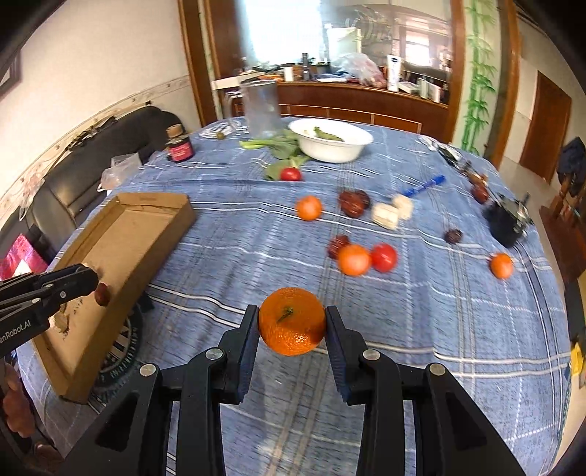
Check whether the width of the mandarin located at (292,321) is under 1.4 centimeters. Answer in JSON.

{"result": false}

